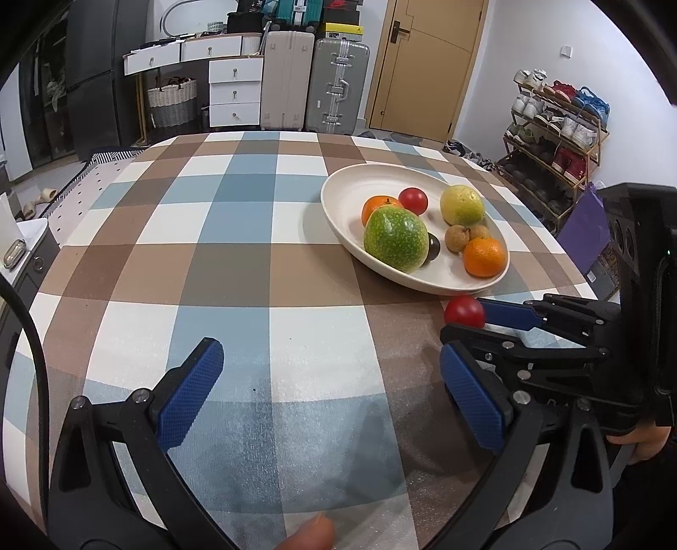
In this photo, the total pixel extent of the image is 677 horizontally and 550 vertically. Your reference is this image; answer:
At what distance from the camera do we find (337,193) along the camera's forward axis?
0.262 metres

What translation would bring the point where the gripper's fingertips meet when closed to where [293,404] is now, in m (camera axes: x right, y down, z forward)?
(-0.021, 0.043, 0.001)

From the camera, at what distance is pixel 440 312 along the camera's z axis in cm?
19.2

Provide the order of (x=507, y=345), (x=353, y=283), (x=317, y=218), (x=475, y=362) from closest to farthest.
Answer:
(x=475, y=362)
(x=507, y=345)
(x=353, y=283)
(x=317, y=218)

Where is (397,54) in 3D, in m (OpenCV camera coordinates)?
(0.615, -1.965, 1.775)

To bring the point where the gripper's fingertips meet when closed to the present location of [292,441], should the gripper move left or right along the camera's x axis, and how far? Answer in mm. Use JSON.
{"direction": "left", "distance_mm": 21}

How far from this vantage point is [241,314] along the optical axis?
6.61 inches

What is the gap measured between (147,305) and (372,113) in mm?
2629

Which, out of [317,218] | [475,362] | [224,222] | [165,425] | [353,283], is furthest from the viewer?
[317,218]

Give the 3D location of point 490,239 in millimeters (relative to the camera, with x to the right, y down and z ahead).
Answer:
(146, -24, 207)

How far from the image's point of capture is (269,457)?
107 mm

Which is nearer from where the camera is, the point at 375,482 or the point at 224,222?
the point at 375,482

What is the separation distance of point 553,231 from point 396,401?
1.688m

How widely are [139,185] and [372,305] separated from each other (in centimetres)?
32.6

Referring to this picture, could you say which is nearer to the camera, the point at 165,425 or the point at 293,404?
the point at 165,425

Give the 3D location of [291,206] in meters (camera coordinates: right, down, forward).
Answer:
(-0.041, -0.061, 0.262)

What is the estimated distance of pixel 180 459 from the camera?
0.094 metres

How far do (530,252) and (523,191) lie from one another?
1578mm

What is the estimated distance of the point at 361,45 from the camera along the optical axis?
126.6cm

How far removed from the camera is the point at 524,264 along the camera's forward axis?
0.257 m

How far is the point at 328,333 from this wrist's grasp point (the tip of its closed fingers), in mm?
38

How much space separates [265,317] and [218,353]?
0.215ft

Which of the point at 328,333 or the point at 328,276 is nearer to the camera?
the point at 328,333

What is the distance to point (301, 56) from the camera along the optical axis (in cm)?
128.6

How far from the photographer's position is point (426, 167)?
0.406 metres

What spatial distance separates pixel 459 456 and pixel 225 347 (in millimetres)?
162

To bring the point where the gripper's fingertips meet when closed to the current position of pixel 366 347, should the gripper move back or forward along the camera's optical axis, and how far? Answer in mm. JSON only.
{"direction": "forward", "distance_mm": 33}
